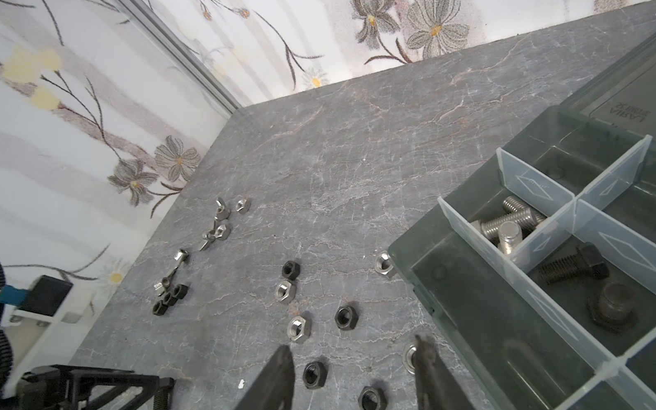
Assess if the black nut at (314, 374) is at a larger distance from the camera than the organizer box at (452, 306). Yes.
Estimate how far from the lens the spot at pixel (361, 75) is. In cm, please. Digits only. 57.2
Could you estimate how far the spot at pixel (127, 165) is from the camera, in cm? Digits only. 68.2
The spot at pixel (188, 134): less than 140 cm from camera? Yes.
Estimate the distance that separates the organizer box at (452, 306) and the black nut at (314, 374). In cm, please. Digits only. 15.1
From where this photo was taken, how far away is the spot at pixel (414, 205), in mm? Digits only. 320
